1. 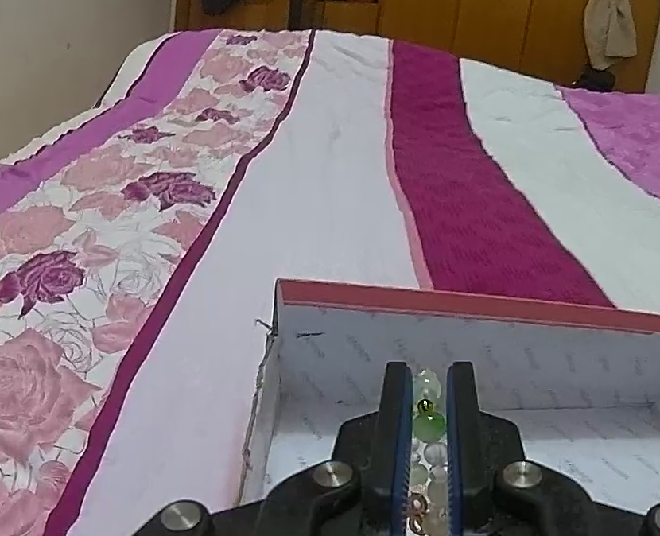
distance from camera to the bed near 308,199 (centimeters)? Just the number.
56.0
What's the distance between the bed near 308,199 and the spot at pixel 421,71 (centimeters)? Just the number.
70.6
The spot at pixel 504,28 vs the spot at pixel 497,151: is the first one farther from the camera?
yep
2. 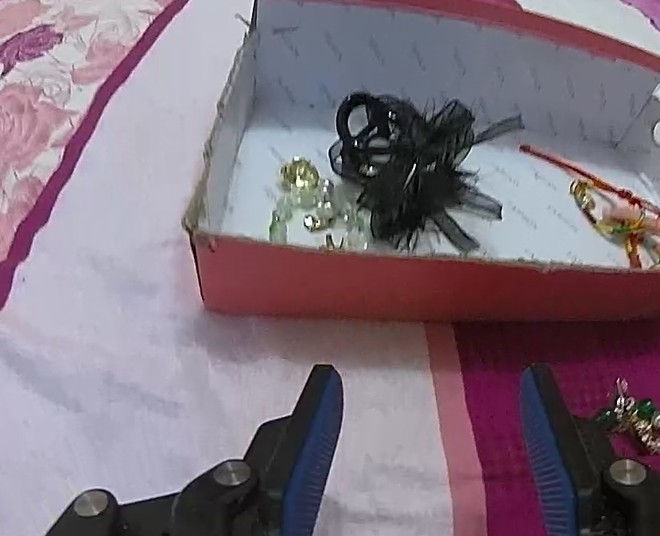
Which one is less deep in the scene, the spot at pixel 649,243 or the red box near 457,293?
red box near 457,293
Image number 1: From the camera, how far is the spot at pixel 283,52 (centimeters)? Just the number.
110.2
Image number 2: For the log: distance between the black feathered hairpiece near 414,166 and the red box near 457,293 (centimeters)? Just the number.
6.5
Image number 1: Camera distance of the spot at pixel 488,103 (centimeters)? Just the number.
103.8
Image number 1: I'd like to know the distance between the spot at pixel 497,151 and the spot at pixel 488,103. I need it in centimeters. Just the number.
27.4
